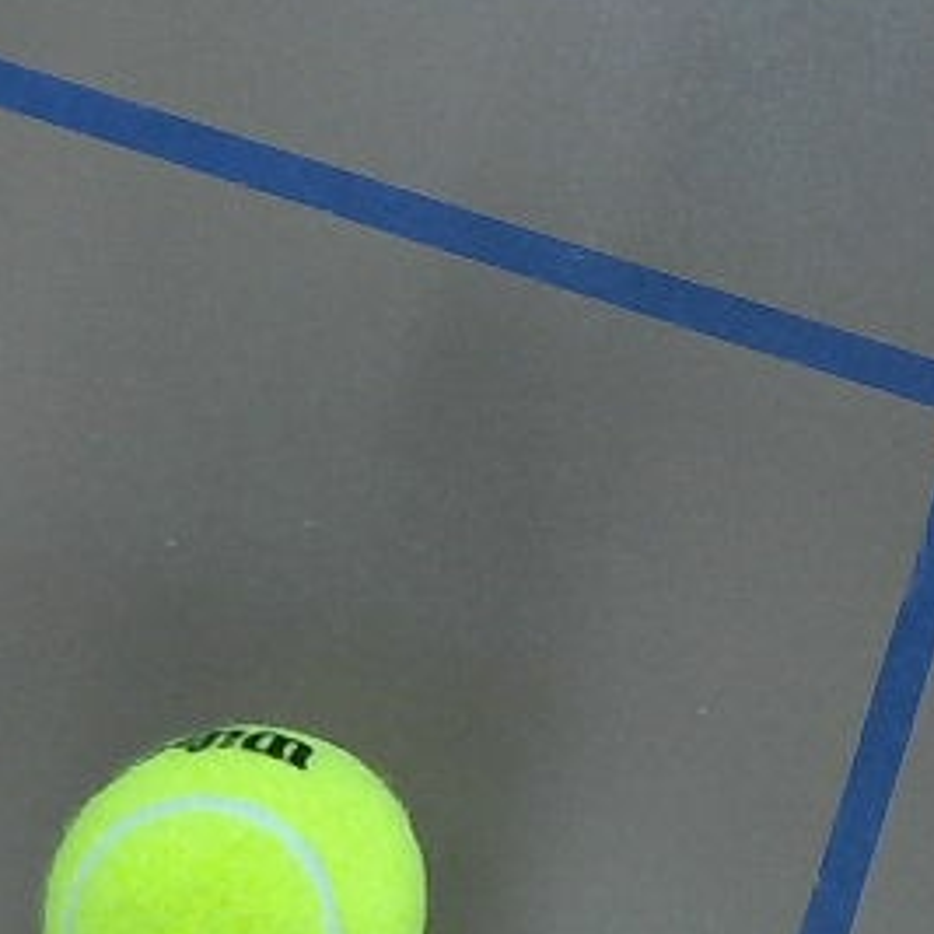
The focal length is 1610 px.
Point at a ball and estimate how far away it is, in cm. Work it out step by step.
Position in the image: (232, 900)
Endpoints: (43, 913), (425, 913)
Size in pixels = 425 - 43 = 382 px
True size ≈ 6.7 cm
Depth = focal length × true size / size in pixels = 1610 × 6.7 / 382 = 28.2 cm
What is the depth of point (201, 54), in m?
0.354
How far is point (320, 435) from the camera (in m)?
0.348
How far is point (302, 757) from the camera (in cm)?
29.6
